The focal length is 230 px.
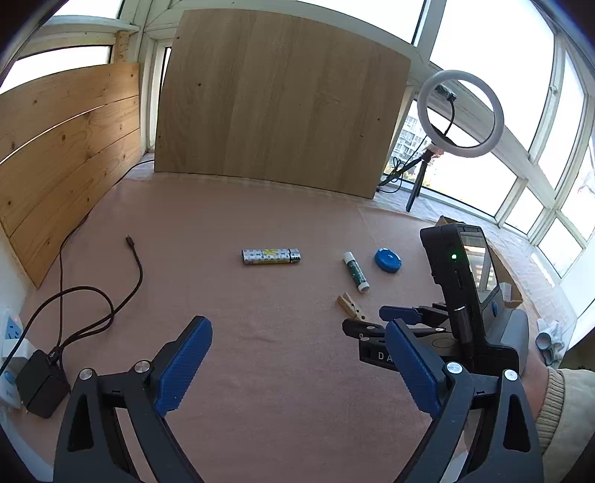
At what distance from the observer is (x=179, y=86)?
1.120 ft

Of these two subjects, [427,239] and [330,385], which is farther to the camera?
[330,385]

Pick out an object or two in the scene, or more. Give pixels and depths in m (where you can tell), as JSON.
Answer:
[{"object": "lip balm", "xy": [356, 271], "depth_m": 0.327}, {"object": "clothespin", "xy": [350, 305], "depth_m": 0.284}, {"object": "white power strip", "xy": [9, 334]}, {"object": "lighter", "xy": [270, 256], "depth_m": 0.313}, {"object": "disc", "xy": [388, 260], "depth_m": 0.366}, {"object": "tripod", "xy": [461, 114], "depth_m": 0.489}]

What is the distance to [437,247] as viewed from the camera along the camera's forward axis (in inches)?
5.00

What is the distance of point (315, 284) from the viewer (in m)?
0.308

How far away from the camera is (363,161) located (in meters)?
0.512

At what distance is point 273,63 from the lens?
1.163ft

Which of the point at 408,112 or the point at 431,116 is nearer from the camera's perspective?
the point at 431,116

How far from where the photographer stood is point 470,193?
804mm

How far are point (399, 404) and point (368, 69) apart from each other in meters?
0.622

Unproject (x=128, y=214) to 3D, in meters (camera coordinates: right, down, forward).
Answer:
(-0.295, -0.066, 0.311)

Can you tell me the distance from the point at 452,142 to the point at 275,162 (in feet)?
1.624

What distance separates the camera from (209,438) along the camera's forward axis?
14.0 cm

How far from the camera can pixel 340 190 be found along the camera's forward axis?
544 mm

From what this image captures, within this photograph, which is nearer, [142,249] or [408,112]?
[142,249]

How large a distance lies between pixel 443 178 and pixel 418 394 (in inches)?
36.81

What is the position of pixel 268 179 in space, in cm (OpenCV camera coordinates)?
(-7.0, -16.9, 50.1)

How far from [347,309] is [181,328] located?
0.661 ft
